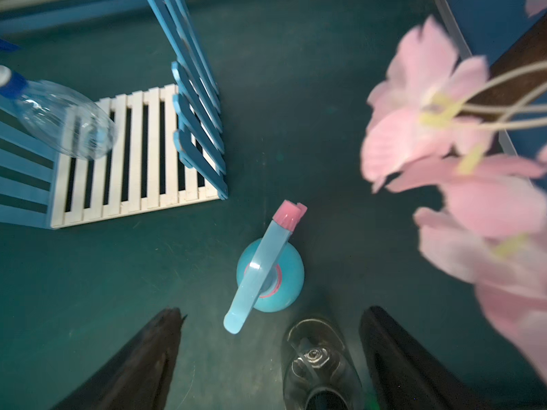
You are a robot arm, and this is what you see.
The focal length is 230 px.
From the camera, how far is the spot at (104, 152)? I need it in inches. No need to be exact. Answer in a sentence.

The spot at (104, 152) is at a depth of 15 inches.

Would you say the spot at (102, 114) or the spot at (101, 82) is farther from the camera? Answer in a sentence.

As for the spot at (102, 114) and the spot at (101, 82), the farther away is the spot at (101, 82).

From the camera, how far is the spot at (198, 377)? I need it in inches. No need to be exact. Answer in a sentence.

The depth at the spot at (198, 377) is 12 inches.

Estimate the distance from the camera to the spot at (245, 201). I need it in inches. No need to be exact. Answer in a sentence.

The spot at (245, 201) has a depth from the camera of 14 inches.

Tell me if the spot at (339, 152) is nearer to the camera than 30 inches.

yes

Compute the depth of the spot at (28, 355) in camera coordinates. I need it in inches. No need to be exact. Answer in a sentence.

The depth of the spot at (28, 355) is 13 inches.

